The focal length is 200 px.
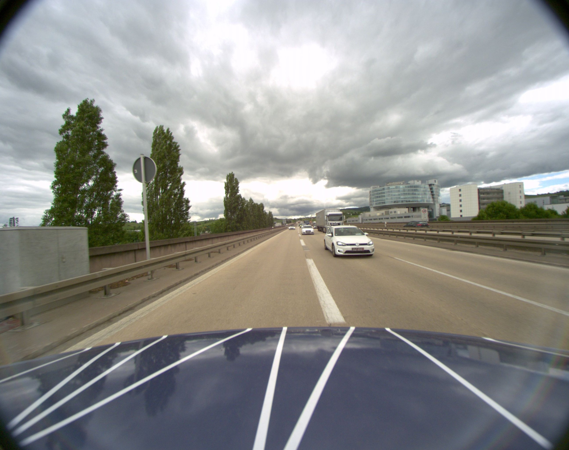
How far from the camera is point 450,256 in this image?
31.6ft

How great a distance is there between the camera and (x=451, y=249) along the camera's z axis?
36.2 feet

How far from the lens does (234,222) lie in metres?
52.5

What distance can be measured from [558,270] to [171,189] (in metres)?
29.4

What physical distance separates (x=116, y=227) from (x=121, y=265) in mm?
13343

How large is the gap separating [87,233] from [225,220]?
46.4 m

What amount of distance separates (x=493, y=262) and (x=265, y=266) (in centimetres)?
914

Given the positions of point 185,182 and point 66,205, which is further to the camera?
point 185,182

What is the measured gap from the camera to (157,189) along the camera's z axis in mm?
24579

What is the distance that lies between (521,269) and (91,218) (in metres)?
26.5

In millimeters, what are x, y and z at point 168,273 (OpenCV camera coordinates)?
(-4171, 1649, 7091)

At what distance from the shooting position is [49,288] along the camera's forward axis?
371 cm

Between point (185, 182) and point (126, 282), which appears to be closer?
point (126, 282)

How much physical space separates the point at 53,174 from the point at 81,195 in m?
1.77

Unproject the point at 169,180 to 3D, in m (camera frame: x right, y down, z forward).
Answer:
(-14.89, -5.96, 25.59)

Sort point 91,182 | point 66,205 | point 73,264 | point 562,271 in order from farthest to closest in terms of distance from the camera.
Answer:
point 91,182
point 66,205
point 562,271
point 73,264

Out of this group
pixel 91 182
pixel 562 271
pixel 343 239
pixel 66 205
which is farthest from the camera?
pixel 91 182

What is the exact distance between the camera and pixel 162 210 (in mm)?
23389

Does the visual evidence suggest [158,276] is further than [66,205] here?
No

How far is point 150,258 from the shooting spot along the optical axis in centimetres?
713

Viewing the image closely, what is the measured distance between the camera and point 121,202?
1727 cm

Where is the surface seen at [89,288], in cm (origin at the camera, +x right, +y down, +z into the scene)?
(-362, 112, 368)

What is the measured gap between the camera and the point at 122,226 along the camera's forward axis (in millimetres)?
17563
